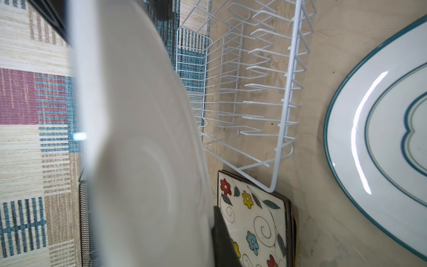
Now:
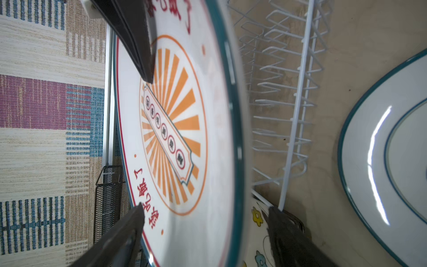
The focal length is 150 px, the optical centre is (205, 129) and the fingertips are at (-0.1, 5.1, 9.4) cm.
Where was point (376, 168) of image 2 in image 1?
[358, 142]
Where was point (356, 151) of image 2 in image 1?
[340, 129]
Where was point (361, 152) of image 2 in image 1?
[345, 130]
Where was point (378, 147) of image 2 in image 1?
[360, 124]
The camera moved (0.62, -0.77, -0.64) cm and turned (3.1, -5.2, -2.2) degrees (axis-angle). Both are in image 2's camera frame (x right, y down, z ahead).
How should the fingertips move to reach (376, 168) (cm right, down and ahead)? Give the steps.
In image 1: (358, 142)
Lens distortion: small
Without the rotation = (358, 142) rotated by (-3.1, 5.2, 2.2) degrees = (389, 159)
Shift in x = 389 - 376 = 13 px
Pixels from centre = 389 - 205 = 184 px
Depth = (focal length · move right - pixels from centre · move ahead) / shift = (150 · 0.62 - 184 · (-0.64)) / 13 = (93 - (-117.76)) / 13 = 210.76 / 13 = 16.2 cm
Right of the camera ≈ 18.6 cm
Down from the camera ≈ 4.0 cm
From the fingertips = (right, down, depth) - fingertips = (18.6, 4.0, 16.2) - (-0.1, 5.1, 9.4) = (18.7, -1.1, 6.8) cm
Would closing now pinch that exact spot? no
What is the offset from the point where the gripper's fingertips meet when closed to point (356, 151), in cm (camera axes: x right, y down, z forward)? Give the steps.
In image 1: (340, 129)
Lens distortion: small
Without the rotation = (340, 129) rotated by (-3.1, 5.2, 2.2) degrees = (367, 143)
Shift in x = 367 - 356 = 11 px
Pixels from centre = 367 - 205 = 162 px
Depth = (focal length · move right - pixels from centre · move ahead) / shift = (150 · 0.62 - 162 · (-0.64)) / 11 = (93 - (-103.68)) / 11 = 196.68 / 11 = 17.9 cm
Right of the camera ≈ 18.3 cm
Down from the camera ≈ 2.6 cm
From the fingertips = (right, down, depth) - fingertips = (18.3, 2.6, 17.9) - (-0.1, 5.1, 9.4) = (18.4, -2.5, 8.5) cm
Would closing now pinch that exact spot? no
